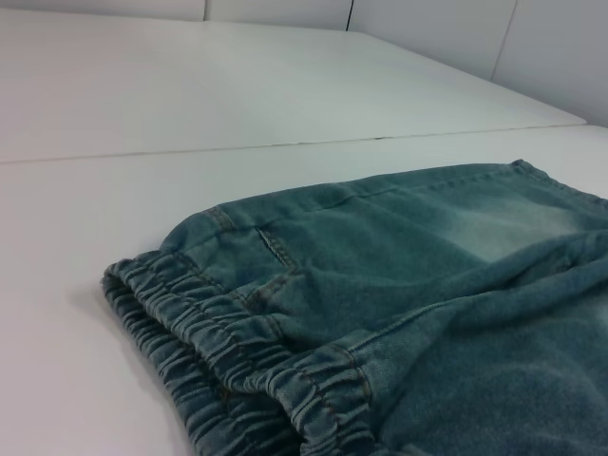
- Which is nearer to us in this shot, the gathered waist seen at (237,370) or the spot at (90,272)?
- The gathered waist seen at (237,370).
- Tell me the distance from the viewpoint to the spot at (71,239).
- Around 14.6 inches.
- please estimate depth for the spot at (442,412)
- Around 11.1 inches.
